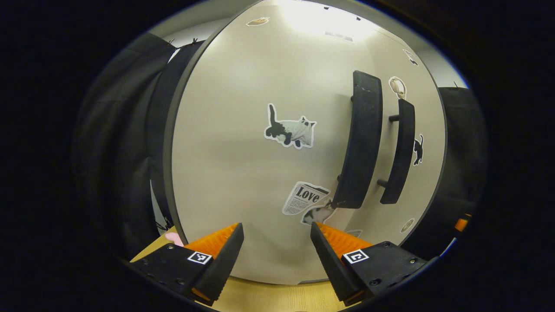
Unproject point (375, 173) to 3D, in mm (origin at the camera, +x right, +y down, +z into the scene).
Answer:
(123, 23, 141)

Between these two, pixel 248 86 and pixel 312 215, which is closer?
pixel 248 86

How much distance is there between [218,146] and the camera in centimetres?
14.2

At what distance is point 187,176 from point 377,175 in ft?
0.790

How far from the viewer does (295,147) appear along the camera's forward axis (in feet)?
0.461

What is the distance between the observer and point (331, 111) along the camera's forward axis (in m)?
0.134

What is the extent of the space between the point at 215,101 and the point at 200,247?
166 mm

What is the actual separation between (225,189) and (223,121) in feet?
0.285

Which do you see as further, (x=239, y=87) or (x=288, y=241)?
(x=288, y=241)

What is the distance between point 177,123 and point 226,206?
0.437 ft

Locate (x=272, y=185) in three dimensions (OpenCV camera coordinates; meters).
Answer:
(-0.005, 0.034, 0.148)

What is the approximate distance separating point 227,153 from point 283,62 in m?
0.136

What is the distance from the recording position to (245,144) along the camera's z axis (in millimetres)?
141

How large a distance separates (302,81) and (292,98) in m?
0.028

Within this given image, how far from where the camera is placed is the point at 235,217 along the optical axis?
0.156 m

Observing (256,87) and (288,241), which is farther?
(288,241)

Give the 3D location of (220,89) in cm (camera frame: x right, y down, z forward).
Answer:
(-6.4, -8.8, 13.1)

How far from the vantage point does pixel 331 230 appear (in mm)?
116

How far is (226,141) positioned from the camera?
0.141 metres

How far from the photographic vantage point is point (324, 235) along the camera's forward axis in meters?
0.107

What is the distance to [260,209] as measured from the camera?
153 mm
